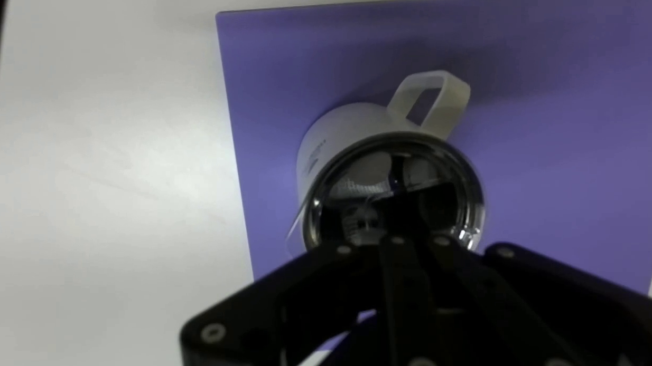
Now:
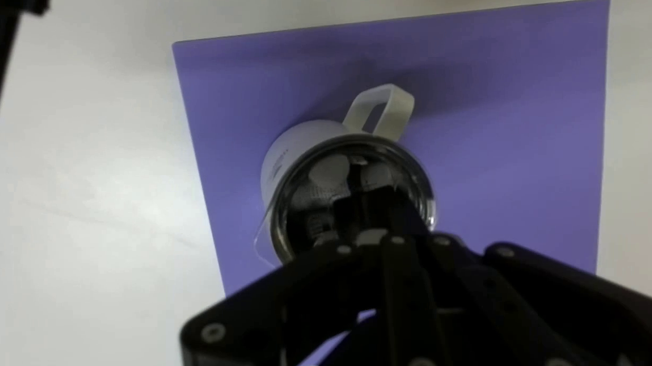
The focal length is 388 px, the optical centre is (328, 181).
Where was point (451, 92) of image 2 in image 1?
[511, 80]
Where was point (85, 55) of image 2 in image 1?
[126, 22]
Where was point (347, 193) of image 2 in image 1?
[389, 193]
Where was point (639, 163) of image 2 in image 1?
out of view
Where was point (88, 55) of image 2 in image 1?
[129, 23]
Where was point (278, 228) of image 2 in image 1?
[311, 228]
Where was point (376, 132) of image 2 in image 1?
[424, 127]
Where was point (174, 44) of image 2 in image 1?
[218, 14]
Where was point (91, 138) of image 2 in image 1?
[130, 109]
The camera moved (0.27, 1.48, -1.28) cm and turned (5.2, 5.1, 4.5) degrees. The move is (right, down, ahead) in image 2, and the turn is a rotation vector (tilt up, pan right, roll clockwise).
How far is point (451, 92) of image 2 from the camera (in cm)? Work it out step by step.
In image 1: (511, 80)
Lens distortion: small
Without the rotation = (511, 80) rotated by (-5.2, -5.1, -4.5) degrees = (461, 108)
Shift in y = 108 - 92 = 16 px
Pixels from centre = 108 - 181 = -73 px
Depth = (focal length × move down - pixels from centre × move ahead) / shift = (388 × 1.48 - (-73) × (-1.28)) / 16 = (574.24 - 93.44) / 16 = 480.8 / 16 = 30.1 cm
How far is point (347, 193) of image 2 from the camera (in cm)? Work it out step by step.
In image 1: (389, 193)
Lens distortion: small
Without the rotation = (389, 193) rotated by (-5.2, -5.1, -4.5) degrees = (356, 225)
Shift in y = 225 - 193 = 32 px
Pixels from centre = 225 - 181 = 44 px
Depth = (focal length × move down - pixels from centre × move ahead) / shift = (388 × 1.48 - 44 × (-1.28)) / 32 = (574.24 - (-56.32)) / 32 = 630.56 / 32 = 19.7 cm
